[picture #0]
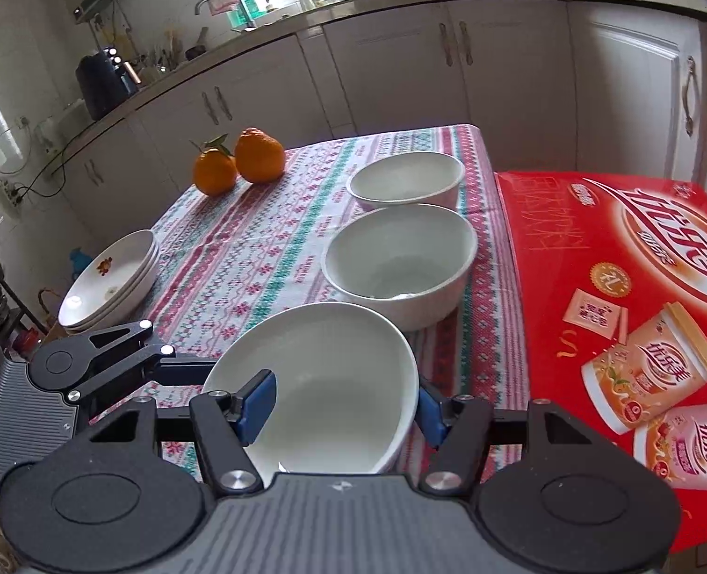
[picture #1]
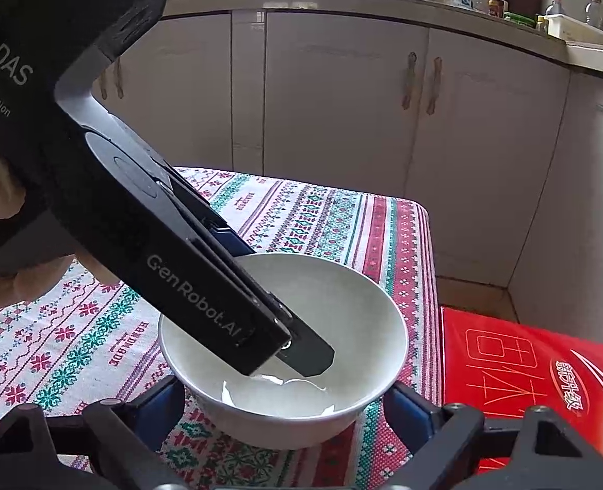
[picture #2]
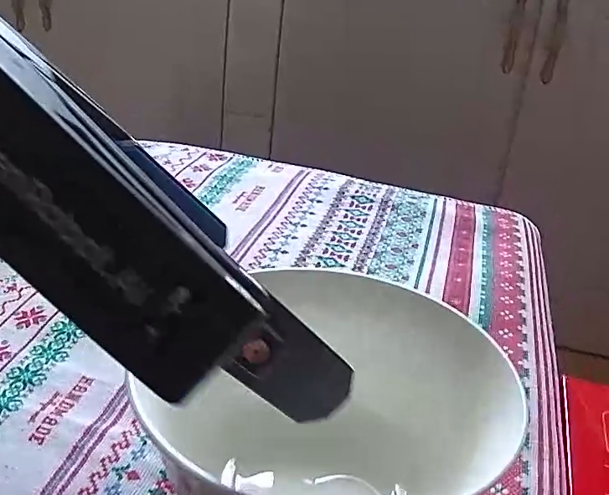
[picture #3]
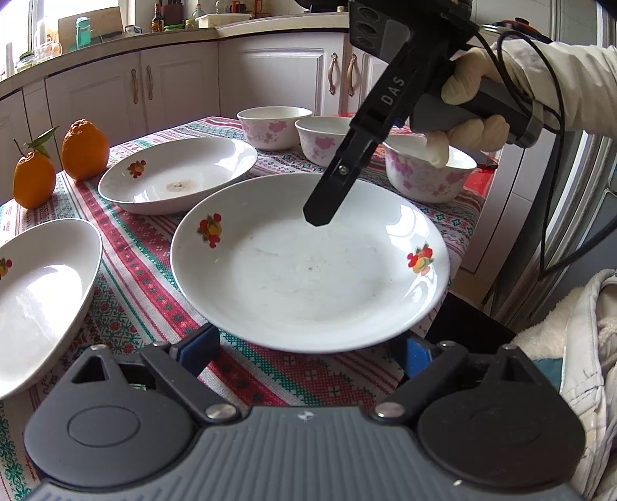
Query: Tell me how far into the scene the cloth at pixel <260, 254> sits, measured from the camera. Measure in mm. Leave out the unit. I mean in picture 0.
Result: 379
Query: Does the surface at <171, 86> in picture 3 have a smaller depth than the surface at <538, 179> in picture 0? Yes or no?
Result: no
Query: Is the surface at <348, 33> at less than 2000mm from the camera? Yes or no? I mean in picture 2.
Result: yes
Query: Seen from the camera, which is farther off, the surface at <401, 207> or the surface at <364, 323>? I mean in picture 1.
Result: surface at <401, 207>
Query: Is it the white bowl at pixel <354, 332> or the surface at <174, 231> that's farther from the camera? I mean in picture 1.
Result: white bowl at pixel <354, 332>
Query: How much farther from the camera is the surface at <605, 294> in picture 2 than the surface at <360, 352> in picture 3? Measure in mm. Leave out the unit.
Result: 849
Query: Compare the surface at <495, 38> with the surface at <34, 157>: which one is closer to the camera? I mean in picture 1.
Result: surface at <34, 157>
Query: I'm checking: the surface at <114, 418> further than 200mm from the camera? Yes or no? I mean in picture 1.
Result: no
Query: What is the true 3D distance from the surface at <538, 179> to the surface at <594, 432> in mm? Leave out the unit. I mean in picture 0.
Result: 387
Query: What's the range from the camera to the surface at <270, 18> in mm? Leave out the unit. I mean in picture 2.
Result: 941
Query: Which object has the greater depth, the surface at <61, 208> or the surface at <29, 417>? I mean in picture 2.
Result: surface at <29, 417>
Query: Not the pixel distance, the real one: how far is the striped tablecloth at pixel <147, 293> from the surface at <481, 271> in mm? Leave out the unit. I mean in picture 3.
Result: 984
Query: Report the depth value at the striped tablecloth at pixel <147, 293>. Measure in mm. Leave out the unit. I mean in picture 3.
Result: 178
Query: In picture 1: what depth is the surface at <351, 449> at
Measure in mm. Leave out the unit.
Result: 167
